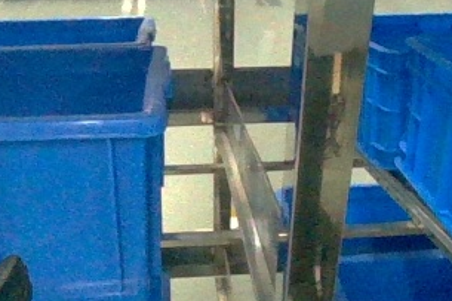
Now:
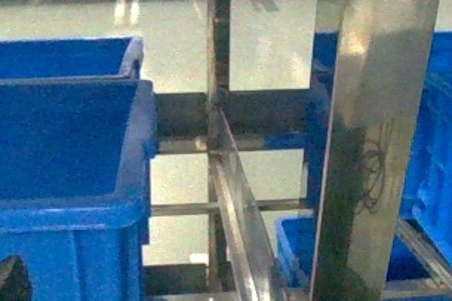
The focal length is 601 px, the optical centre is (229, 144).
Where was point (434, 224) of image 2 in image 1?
[413, 169]
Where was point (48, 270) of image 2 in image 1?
[88, 174]
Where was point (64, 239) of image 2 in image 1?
[102, 146]
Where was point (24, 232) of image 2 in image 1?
[71, 141]
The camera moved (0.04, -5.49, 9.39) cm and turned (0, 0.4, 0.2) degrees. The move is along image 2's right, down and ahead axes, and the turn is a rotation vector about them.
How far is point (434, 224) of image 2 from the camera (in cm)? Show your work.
Same point in image 1: (413, 169)
Lens distortion: small
Without the rotation = (413, 169) rotated by (0, -0.4, -0.2) degrees = (409, 168)
Shift in y = 168 - 224 = -56 px
Pixels from centre = 168 - 144 = 24 px
Depth = (focal length * move down - pixels from centre * move ahead) / shift = (601 * (-5.49) - 24 * 9.39) / (-56) = (-3299.49 - 225.36) / (-56) = -3524.85 / (-56) = 62.9 cm
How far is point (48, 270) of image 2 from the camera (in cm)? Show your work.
Same point in image 1: (88, 174)
Lens distortion: small
Without the rotation = (88, 174) rotated by (0, -0.4, -0.2) degrees = (84, 175)
Shift in y = 175 - 270 = -95 px
Pixels from centre = 175 - 144 = 31 px
Depth = (focal length * move down - pixels from centre * move ahead) / shift = (601 * (-5.49) - 31 * 9.39) / (-95) = (-3299.49 - 291.09) / (-95) = -3590.58 / (-95) = 37.8 cm
